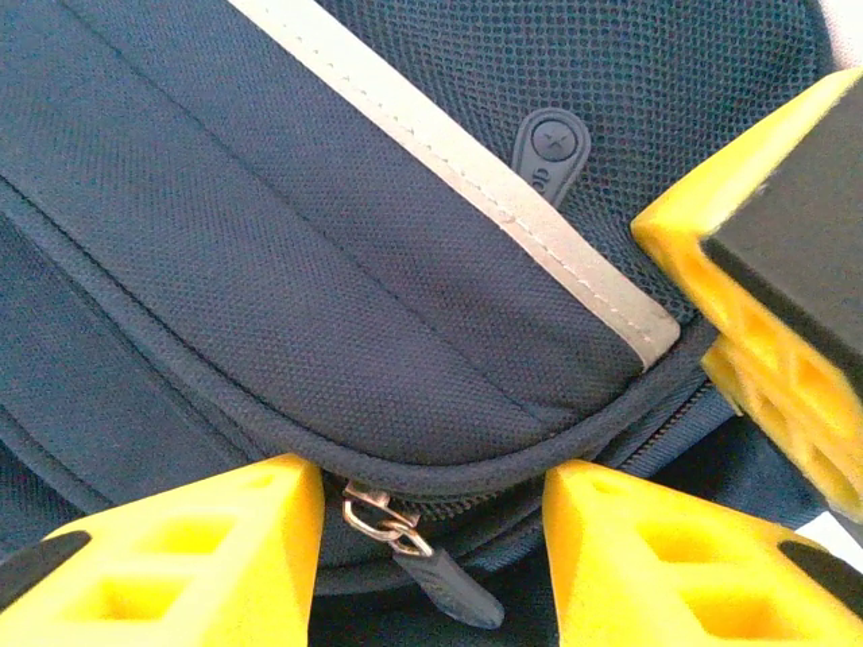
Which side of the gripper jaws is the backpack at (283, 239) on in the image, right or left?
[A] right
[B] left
[B] left
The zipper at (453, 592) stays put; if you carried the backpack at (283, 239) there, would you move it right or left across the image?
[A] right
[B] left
[A] right
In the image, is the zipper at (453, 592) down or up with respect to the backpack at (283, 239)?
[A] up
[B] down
[B] down
